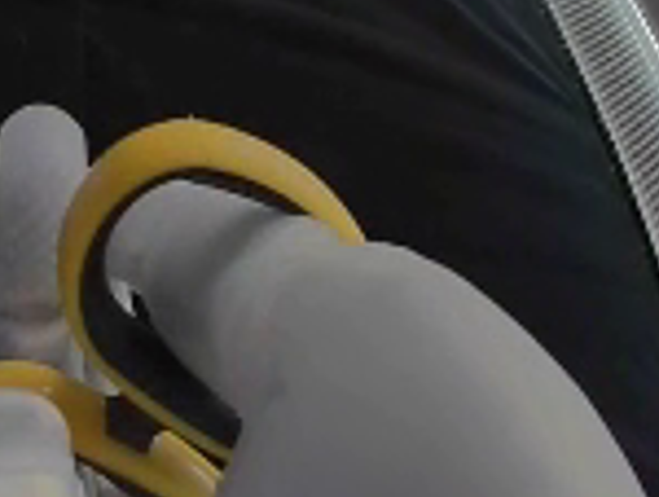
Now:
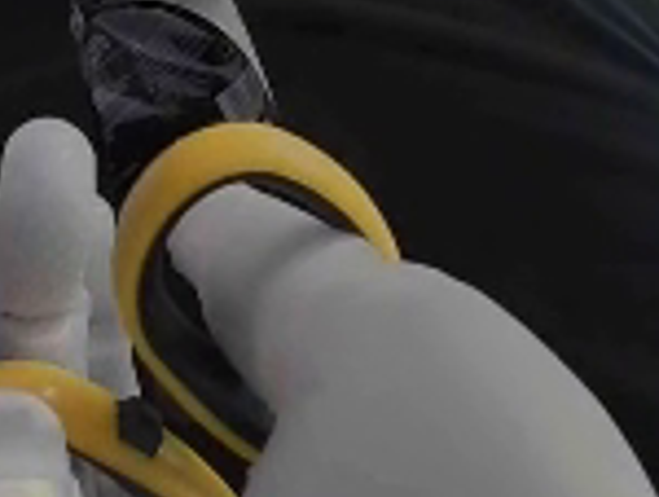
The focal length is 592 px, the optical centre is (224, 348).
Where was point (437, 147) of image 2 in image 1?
[320, 141]
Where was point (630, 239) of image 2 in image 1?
[509, 243]
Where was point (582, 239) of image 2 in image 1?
[461, 240]
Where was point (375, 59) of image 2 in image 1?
[263, 50]
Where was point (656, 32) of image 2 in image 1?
[542, 49]
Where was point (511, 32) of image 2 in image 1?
[400, 36]
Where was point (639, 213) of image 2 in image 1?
[518, 218]
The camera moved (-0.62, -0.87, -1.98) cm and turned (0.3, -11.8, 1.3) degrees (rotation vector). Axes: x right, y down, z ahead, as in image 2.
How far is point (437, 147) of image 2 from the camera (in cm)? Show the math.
Match in image 1: (320, 141)
Lens distortion: too large to triangulate
Estimated depth ≈ 90.6 cm
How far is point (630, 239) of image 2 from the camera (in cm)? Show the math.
Match in image 1: (509, 243)
Lens distortion: too large to triangulate
Estimated depth ≈ 91.6 cm
